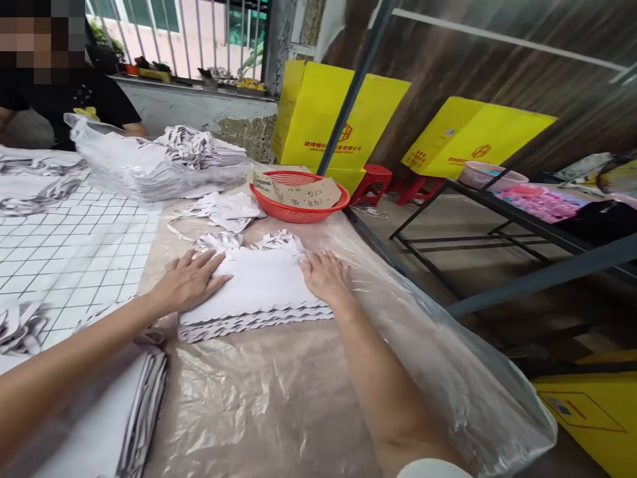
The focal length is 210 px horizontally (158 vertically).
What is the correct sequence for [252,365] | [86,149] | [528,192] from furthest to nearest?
[528,192] > [86,149] > [252,365]

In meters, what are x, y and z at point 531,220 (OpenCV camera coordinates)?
(0.949, -0.112, 1.171)

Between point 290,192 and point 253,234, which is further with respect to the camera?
point 290,192

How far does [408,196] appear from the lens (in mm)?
2700

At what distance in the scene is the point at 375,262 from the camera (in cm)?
58.6

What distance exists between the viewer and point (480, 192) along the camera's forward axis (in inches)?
53.72

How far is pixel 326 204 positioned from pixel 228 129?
1505 mm

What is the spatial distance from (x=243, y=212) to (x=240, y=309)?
1.243ft

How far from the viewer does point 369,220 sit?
2159 millimetres

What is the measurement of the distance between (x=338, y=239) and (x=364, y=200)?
1747 mm

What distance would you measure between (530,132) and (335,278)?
2.398 meters

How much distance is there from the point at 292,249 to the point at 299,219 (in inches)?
9.03

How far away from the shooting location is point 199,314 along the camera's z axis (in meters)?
0.299

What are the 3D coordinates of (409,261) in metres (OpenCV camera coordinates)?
(0.692, 0.229, 1.825)

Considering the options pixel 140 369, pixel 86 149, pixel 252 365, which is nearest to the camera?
pixel 140 369

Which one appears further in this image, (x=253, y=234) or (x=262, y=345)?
(x=253, y=234)

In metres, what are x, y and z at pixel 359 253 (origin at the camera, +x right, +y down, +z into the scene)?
(0.105, 0.050, 0.600)

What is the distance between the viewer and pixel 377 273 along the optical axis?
0.553 meters

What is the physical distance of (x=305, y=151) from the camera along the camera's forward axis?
4.661 ft

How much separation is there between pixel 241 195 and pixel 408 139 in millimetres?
2137

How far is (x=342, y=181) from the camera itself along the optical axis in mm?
1801

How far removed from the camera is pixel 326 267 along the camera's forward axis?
413 mm

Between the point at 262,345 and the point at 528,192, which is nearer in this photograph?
the point at 262,345
